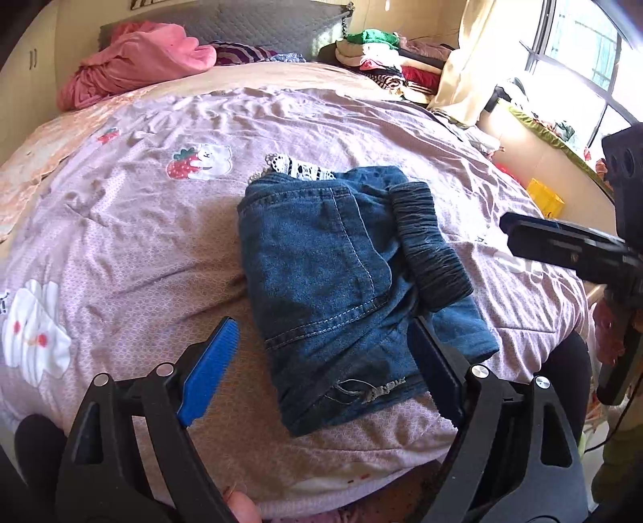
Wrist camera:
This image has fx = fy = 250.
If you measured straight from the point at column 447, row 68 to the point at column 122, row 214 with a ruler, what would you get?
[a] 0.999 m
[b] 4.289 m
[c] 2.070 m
c
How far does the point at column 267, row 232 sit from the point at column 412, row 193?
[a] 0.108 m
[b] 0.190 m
a
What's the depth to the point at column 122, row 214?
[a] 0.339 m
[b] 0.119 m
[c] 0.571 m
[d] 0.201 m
d
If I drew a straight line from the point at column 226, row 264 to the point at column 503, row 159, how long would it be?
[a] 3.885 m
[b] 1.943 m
b
